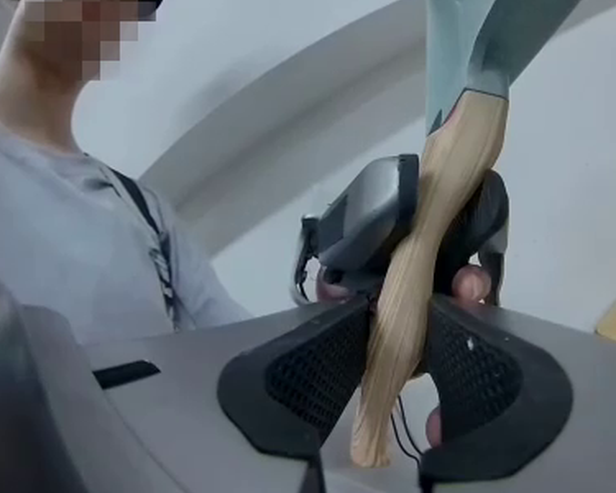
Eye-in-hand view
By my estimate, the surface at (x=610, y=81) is 21 centimeters from the camera.
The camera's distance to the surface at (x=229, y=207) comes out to 55 centimeters.
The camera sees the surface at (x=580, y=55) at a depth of 24 centimeters.
